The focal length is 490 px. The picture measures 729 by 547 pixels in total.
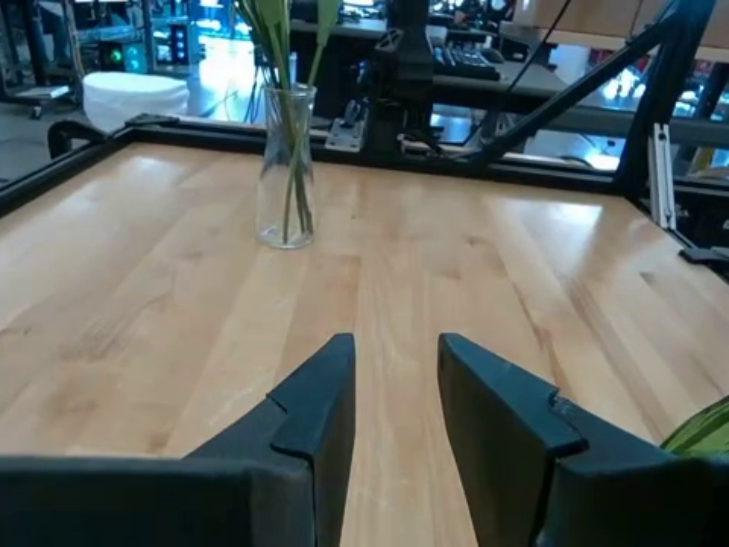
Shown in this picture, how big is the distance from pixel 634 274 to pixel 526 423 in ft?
1.657

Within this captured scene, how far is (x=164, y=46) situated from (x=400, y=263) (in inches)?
203.42

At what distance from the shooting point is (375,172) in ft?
2.290

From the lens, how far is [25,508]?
0.035 metres

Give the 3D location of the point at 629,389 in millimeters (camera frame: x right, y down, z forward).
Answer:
(183, 80, 342)

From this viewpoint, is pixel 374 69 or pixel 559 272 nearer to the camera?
pixel 559 272

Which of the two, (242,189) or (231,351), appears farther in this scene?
(242,189)

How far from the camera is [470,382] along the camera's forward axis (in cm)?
8.6

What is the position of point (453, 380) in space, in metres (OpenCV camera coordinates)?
(0.017, 0.021, 0.096)

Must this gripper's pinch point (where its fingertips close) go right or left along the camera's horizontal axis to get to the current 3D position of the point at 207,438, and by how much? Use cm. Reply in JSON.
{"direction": "left", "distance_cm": 9.3}

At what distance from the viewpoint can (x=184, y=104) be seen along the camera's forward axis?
222.8 cm

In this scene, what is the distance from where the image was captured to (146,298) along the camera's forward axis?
37.2cm

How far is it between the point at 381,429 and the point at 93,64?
17.142ft

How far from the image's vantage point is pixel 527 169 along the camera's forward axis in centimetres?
73.3

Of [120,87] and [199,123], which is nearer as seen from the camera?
[199,123]

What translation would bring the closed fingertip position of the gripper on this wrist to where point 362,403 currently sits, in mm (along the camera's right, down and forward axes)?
(-9, 60, 193)

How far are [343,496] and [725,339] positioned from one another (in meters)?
0.445

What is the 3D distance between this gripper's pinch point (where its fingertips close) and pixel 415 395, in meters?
0.213

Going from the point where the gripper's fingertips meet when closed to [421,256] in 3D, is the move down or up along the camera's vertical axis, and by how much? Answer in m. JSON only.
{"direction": "up", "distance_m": 0.037}

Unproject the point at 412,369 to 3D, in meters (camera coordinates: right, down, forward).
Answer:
(0.032, 0.066, 0.336)

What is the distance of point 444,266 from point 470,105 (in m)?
0.814

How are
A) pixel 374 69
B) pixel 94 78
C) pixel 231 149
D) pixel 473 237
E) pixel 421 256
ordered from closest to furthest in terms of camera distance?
pixel 421 256 < pixel 473 237 < pixel 374 69 < pixel 231 149 < pixel 94 78

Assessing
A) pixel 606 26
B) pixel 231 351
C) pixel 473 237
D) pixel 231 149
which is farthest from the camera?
pixel 606 26

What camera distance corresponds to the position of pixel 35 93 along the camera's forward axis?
12.356ft

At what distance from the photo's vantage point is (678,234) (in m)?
0.613

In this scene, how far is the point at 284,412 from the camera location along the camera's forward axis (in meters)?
0.069

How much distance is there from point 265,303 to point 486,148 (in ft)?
1.518
